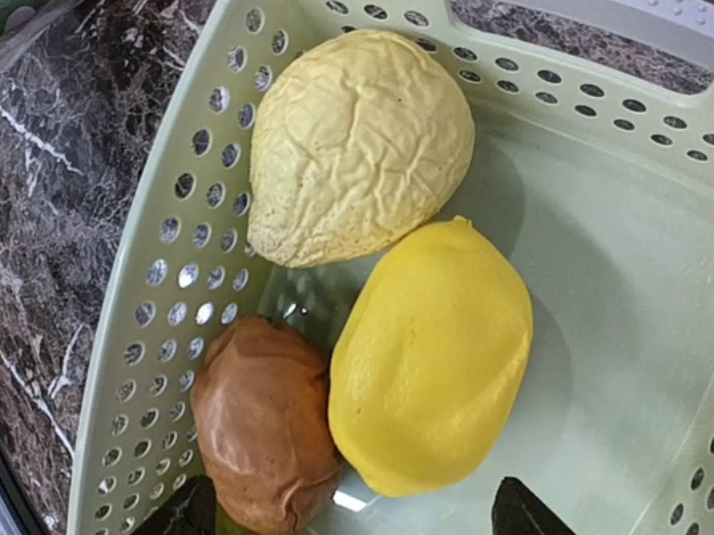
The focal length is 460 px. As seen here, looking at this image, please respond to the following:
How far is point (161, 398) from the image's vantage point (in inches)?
6.24

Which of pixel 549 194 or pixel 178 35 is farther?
pixel 178 35

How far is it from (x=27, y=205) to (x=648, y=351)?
1.283 feet

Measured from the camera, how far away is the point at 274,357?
0.466 feet

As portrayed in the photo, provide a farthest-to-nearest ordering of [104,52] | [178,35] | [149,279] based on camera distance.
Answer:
[104,52] → [178,35] → [149,279]

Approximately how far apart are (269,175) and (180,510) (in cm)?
9.3

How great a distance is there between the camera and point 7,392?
0.28 meters

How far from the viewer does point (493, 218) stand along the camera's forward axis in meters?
0.17

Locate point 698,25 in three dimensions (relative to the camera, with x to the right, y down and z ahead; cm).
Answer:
(8.0, -5.7, 7.6)

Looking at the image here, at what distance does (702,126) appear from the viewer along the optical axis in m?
0.11

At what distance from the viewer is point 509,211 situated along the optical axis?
0.17 metres

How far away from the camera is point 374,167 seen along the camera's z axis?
12.2 cm

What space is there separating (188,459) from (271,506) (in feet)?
0.23

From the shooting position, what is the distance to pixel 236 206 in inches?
6.42

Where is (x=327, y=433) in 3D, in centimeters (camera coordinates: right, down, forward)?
(-1.0, 5.5, 14.3)

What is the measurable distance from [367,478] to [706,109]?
0.489 feet

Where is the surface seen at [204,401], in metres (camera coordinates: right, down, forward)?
(-0.051, 0.045, 0.142)

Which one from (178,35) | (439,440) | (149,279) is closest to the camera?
(439,440)

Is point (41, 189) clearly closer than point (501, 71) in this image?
No

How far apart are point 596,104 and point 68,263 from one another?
300 mm

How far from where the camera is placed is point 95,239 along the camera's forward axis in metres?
0.25

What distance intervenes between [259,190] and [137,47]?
19.8 centimetres

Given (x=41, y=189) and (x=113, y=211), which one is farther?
(x=41, y=189)
